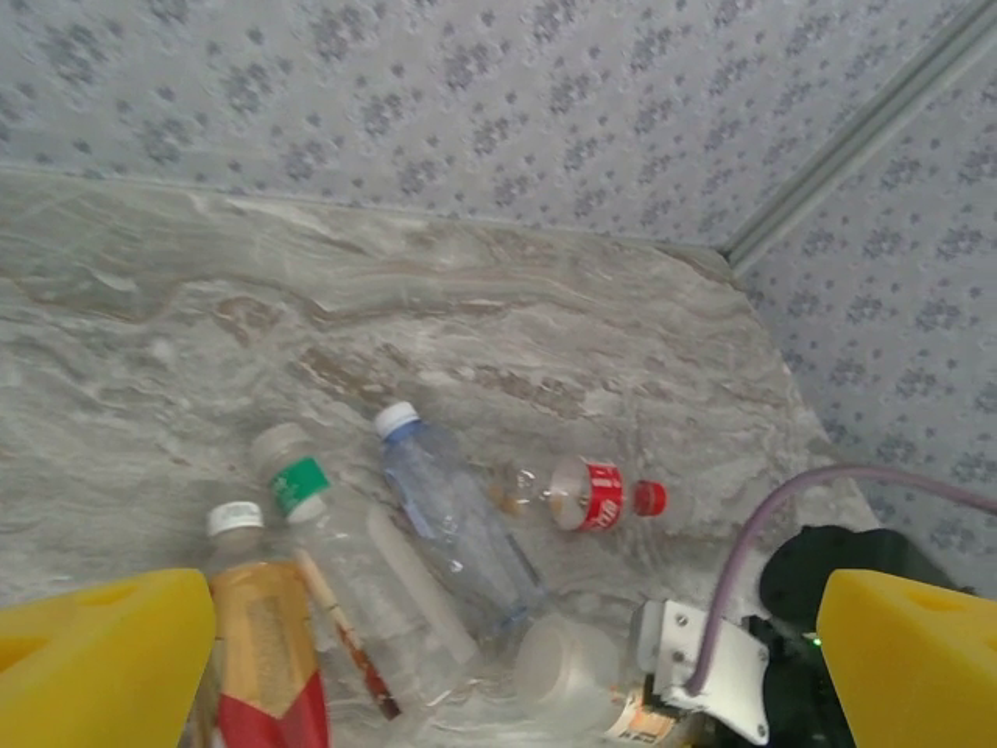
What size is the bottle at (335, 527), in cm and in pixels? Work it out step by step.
Actual span ≈ 20.2 cm
Opposite edges: (275, 428), (441, 698)
Span in pixels = √((441 − 275)² + (698 − 428)²) = 317 px
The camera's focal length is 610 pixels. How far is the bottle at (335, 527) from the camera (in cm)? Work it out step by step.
Depth = focal length × actual span ÷ span in pixels = 610 × 20.2 ÷ 317 = 38.9 cm
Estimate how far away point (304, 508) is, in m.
0.389
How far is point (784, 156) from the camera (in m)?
0.799
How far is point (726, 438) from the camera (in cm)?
68.2
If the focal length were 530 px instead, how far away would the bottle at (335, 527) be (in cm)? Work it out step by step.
Depth = focal length × actual span ÷ span in pixels = 530 × 20.2 ÷ 317 = 33.8 cm
